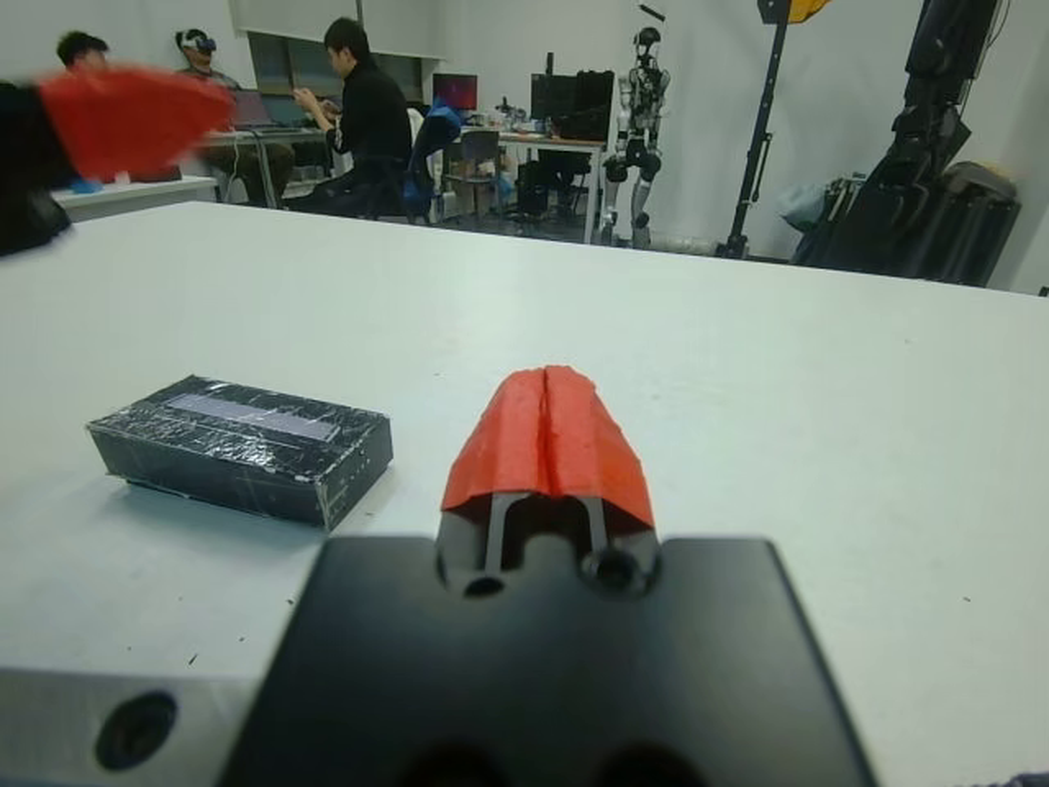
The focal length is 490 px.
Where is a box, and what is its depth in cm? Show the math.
Pixel: (240, 446)
Edge pixels: (102, 417), (378, 477)
Apparent span = √((378 - 102)² + (477 - 417)²) = 282 px
Real span ≈ 12.0 cm
Distance = focal length × real span / apparent span = 490 × 12.0 / 282 = 20.9 cm
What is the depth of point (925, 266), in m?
2.59
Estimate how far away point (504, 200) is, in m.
3.65
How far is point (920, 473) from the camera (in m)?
0.26
